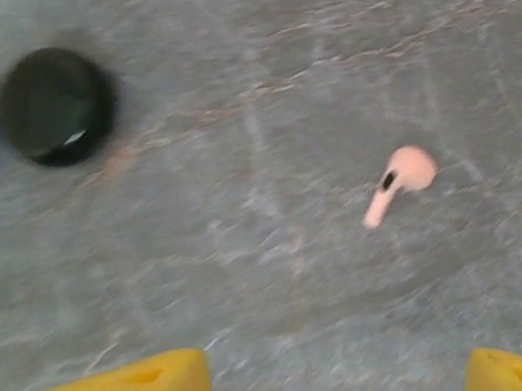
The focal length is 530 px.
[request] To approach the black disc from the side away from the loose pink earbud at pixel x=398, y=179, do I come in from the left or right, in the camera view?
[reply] Left
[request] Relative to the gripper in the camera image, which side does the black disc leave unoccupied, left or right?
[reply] Right
